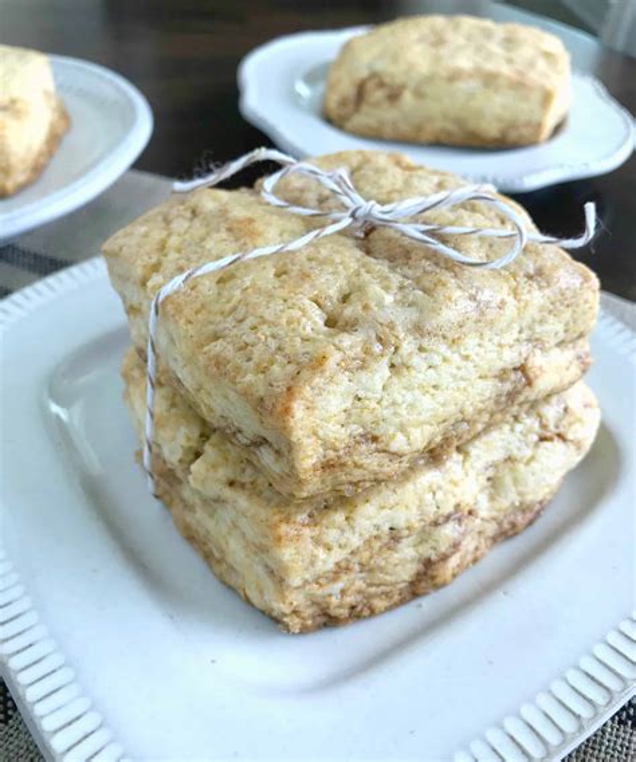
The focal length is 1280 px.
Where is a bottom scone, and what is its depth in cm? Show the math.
Pixel: (357, 526)
Edges: (176, 522), (554, 490)
Span in pixels = √((554 − 176)² + (522 − 490)²) = 379 px
Physical span ≈ 7.9 cm
Distance from the camera = focal length × physical span ÷ span in pixels = 1280 × 7.9 ÷ 379 = 26.7 cm
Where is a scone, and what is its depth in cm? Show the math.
Pixel: (349, 325)
Edges: (124, 305), (587, 349)
Span in pixels = √((587 − 124)² + (349 − 305)²) = 465 px
Physical span ≈ 9.2 cm
Distance from the camera = focal length × physical span ÷ span in pixels = 1280 × 9.2 ÷ 465 = 25.3 cm
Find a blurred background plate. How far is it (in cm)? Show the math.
Pixel: (513, 171)
Edges: (239, 85), (628, 154)
Span in pixels = √((628 − 239)² + (154 − 85)²) = 395 px
Physical span ≈ 13.8 cm
Distance from the camera = focal length × physical span ÷ span in pixels = 1280 × 13.8 ÷ 395 = 44.7 cm
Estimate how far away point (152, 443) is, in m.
0.282
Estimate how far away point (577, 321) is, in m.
0.268
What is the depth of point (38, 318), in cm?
33.1
